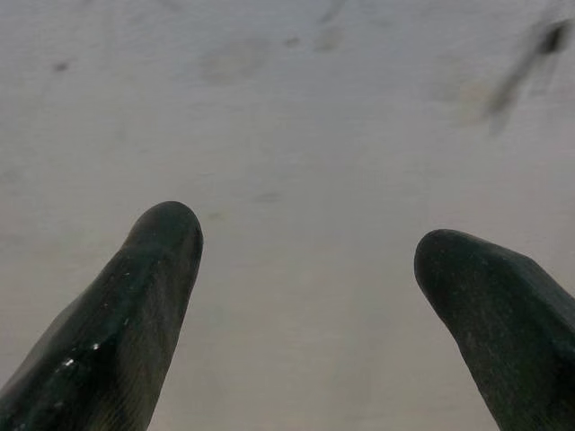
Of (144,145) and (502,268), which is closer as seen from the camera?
(502,268)

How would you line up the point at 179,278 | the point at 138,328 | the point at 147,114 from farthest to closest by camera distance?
1. the point at 147,114
2. the point at 179,278
3. the point at 138,328

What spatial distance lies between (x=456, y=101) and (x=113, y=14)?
38.5 centimetres

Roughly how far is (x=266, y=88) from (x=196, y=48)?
0.082 metres

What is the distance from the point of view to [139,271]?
0.224 ft

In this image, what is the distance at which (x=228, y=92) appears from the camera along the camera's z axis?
0.400 meters

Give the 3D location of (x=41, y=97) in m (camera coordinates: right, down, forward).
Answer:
(-0.256, -0.121, 0.377)

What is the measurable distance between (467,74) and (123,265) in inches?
18.05

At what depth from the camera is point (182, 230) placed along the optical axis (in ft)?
0.297

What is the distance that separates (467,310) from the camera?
0.081 metres

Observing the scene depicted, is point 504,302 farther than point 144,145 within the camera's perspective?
No

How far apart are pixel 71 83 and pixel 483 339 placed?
1.415 feet

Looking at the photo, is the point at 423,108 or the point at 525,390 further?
the point at 423,108

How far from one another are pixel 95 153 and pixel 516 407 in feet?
1.449

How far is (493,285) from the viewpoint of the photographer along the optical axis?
0.073m

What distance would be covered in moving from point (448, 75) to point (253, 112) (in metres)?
0.229

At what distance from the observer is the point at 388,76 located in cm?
41.2

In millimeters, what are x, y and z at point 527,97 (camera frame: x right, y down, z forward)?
(292, -141, 440)

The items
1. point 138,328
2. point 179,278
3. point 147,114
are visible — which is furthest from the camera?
point 147,114

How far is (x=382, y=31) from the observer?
1.283ft

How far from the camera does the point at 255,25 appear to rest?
37.5 centimetres

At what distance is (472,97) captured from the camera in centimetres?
43.3

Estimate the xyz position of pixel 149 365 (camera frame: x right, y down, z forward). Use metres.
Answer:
(-0.026, 0.029, 0.069)
